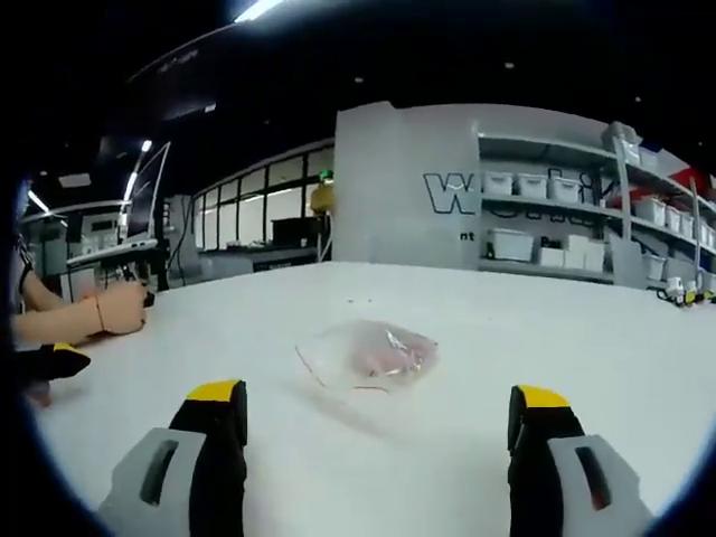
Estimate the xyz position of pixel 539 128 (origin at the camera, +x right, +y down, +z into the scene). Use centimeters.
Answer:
(194.9, -173.7, 178.5)

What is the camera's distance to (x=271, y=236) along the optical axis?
4016 mm

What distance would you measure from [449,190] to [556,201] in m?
1.18

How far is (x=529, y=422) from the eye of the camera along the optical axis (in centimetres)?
6.2

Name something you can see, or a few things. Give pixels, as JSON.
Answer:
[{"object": "white table", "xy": [582, 336]}, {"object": "clear resealable bag", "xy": [367, 355]}]

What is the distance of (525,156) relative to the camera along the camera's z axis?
1.83 m

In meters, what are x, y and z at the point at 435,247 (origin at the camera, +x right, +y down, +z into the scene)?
(0.714, -0.336, 2.533)

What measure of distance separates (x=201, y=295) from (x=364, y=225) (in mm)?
2402

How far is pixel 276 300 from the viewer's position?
1.398 feet

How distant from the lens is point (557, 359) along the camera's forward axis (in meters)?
0.19

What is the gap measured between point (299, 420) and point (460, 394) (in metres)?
0.12

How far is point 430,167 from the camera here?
7.848 feet

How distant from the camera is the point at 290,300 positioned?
0.43m

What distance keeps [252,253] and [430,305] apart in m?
2.02

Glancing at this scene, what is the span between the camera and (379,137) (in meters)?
2.46

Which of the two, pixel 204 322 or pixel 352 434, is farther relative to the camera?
pixel 204 322

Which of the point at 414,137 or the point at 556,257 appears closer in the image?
the point at 556,257

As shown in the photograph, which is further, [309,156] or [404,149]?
[309,156]
